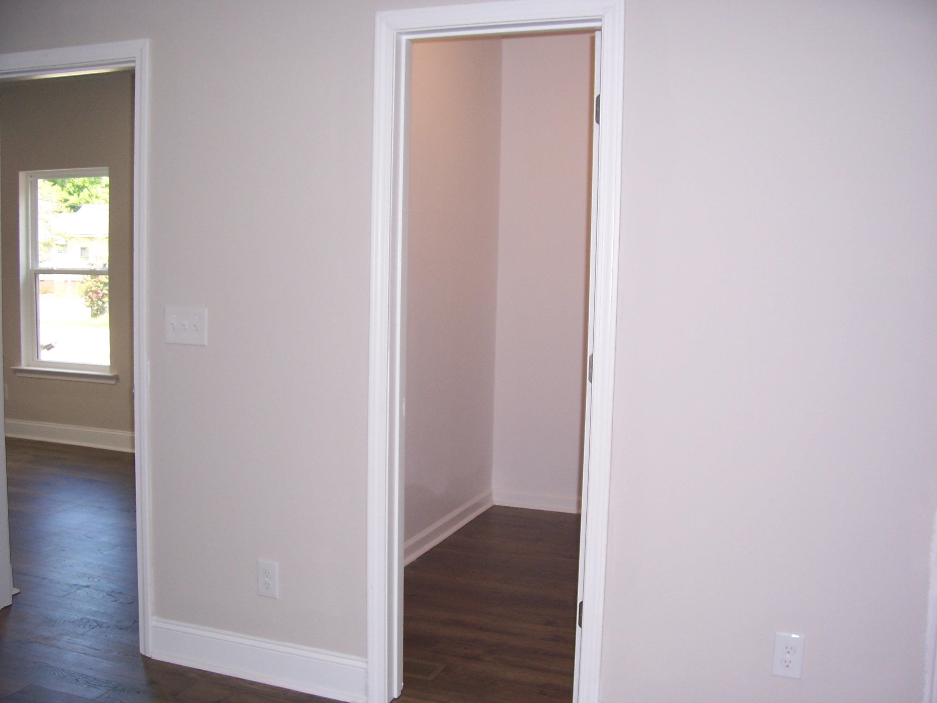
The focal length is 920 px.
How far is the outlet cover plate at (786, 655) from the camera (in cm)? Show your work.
Edges: (790, 633), (786, 677)
Actual size ≈ 11.5 cm
Apparent size = √((790 - 786)² + (677 - 633)²) = 44 px
Distance from the camera = focal length · actual size / apparent size = 920 · 11.5 / 44 = 240.5 cm
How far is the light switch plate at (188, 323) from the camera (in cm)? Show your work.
Edges: (164, 326), (206, 326)
Actual size ≈ 13.9 cm
Apparent size = 206 - 164 = 42 px
Distance from the camera = focal length · actual size / apparent size = 920 · 13.9 / 42 = 304.5 cm
